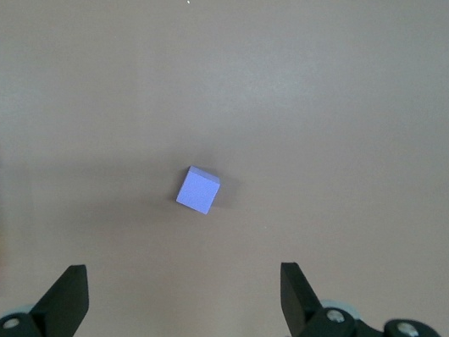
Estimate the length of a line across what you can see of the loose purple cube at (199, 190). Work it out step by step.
Real span ≈ 6.1 cm
Edges: (183, 183), (214, 197)
Span in pixels = √((214 − 183)² + (197 − 183)²) = 34 px
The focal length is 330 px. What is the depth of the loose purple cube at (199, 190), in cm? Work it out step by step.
Distance from the camera = focal length × real span / span in pixels = 330 × 6.1 / 34 = 59.2 cm
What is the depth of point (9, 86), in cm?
61.6
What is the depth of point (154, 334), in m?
0.68
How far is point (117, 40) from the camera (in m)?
0.60
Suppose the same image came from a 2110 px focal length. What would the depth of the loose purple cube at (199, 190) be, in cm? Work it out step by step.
Distance from the camera = focal length × real span / span in pixels = 2110 × 6.1 / 34 = 378.6 cm
